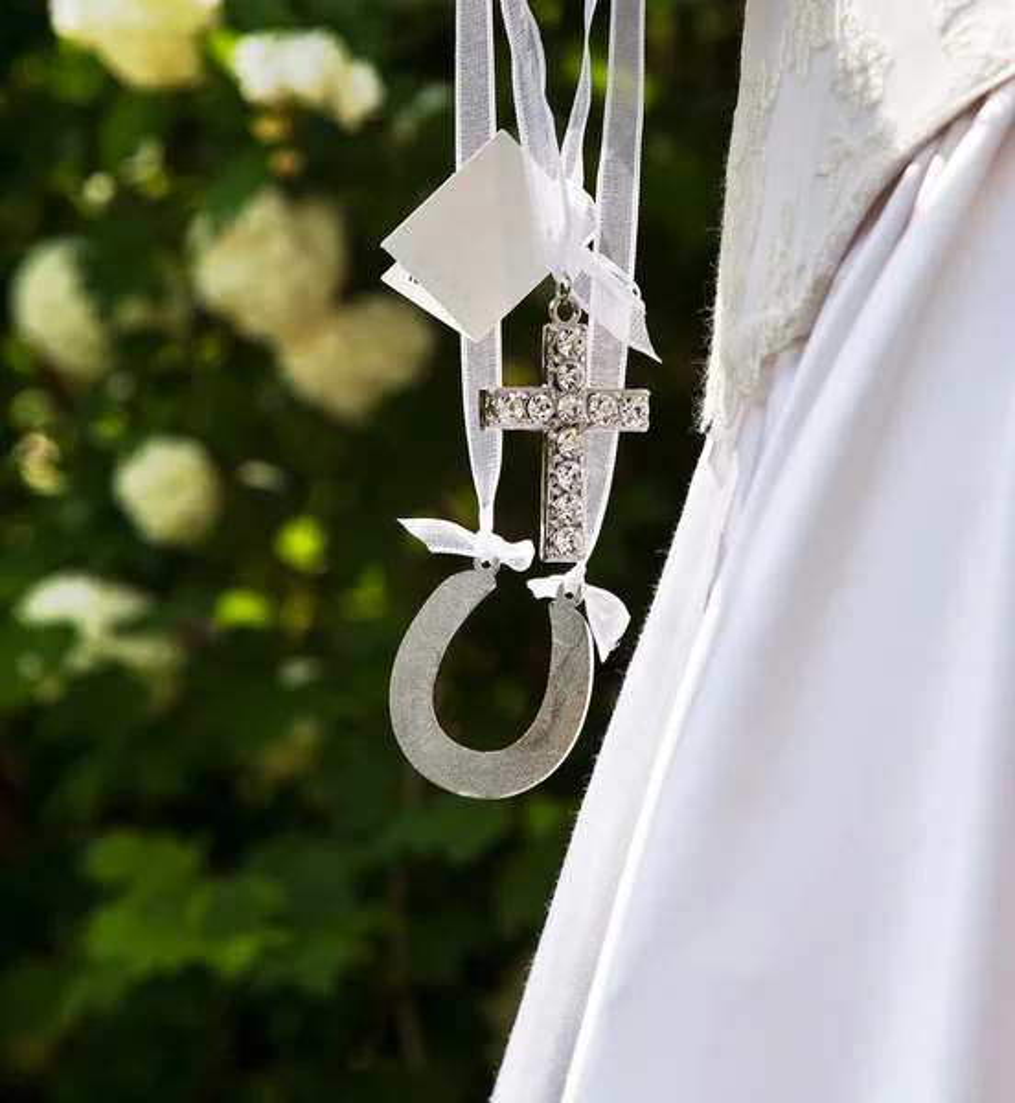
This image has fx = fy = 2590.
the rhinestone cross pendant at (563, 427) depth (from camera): 551 millimeters
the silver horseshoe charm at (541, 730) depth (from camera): 556 millimeters
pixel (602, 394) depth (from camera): 552 millimeters
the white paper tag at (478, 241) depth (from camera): 547 millimeters
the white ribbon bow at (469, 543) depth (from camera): 556 millimeters
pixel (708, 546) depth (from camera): 570 millimeters
